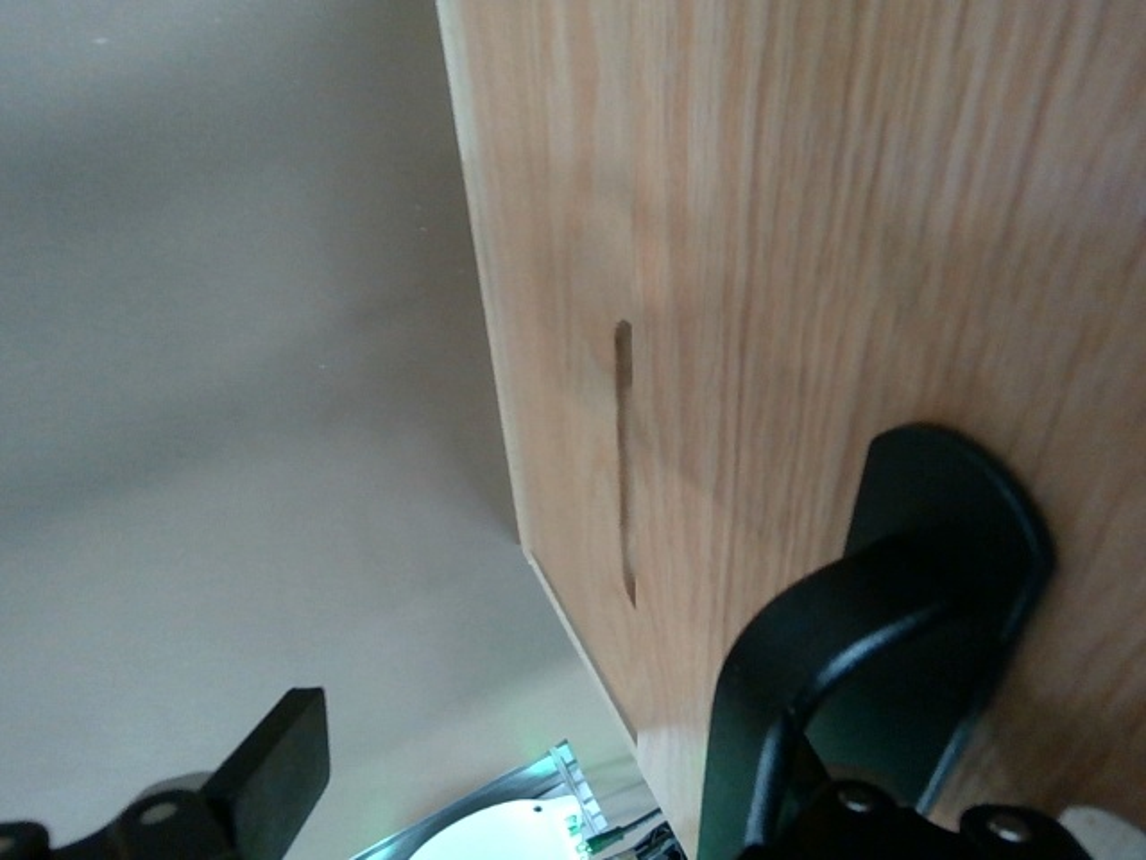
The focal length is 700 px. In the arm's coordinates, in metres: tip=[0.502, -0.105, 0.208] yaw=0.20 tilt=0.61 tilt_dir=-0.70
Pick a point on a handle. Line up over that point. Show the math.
Handle: pixel (894, 608)
Going straight down, the gripper lands at: (363, 309)
Error right in the picture ≈ 0.043 m
Error up in the picture ≈ 0.056 m, after correcting for the viewing angle (in raw pixels, the point is below the landing spot)
Picture right, in the arm's axes = (cos(yaw), sin(yaw)) = (cos(0.20), sin(0.20)) = (0.980, 0.199)
Picture up, in the arm's axes = (-sin(yaw), cos(yaw)) = (-0.199, 0.980)
Move = error right · picture right + error up · picture up = 0.043 · (0.980, 0.199) + 0.056 · (-0.199, 0.980) = (0.031, 0.063) m
Goal = tip + move = (0.502, -0.105) + (0.031, 0.063) = (0.533, -0.042) m
Length of the move = √(0.031² + 0.063²) = 0.070 m
Lined up already (within 0.02 m)? 0.070 ≥ 0.02, so no
